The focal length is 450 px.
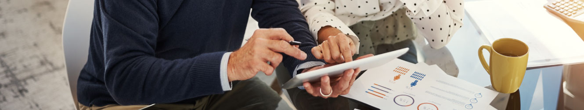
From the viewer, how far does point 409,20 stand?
139 centimetres

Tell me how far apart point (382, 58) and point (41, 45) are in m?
1.61

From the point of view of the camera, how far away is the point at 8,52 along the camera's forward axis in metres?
1.86

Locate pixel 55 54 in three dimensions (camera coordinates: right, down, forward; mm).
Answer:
(-1052, -3, 2008)

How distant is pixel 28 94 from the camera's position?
2.05 m

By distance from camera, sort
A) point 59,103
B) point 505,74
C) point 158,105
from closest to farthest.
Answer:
point 505,74 < point 158,105 < point 59,103

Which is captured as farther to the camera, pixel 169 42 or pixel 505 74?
pixel 169 42

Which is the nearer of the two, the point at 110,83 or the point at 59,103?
the point at 110,83

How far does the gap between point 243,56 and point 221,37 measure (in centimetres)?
42

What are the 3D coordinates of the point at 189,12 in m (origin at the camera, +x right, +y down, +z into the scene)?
(-0.28, -0.11, 1.22)

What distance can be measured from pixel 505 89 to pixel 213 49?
799mm

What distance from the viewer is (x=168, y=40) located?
48.9 inches

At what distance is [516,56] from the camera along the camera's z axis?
97 centimetres

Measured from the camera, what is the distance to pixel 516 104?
3.37 feet

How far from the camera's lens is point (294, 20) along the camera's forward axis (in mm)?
1338

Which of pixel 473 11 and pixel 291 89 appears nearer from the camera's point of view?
pixel 291 89

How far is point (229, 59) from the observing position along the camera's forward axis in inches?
39.5

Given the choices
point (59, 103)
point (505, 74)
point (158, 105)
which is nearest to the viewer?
point (505, 74)

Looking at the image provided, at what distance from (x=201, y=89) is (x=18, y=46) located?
128cm

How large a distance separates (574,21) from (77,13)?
134cm

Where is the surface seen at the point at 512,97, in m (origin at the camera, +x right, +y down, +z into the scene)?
(0.51, 0.10, 1.04)

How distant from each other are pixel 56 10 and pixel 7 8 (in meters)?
0.19

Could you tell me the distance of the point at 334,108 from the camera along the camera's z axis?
1.05 m
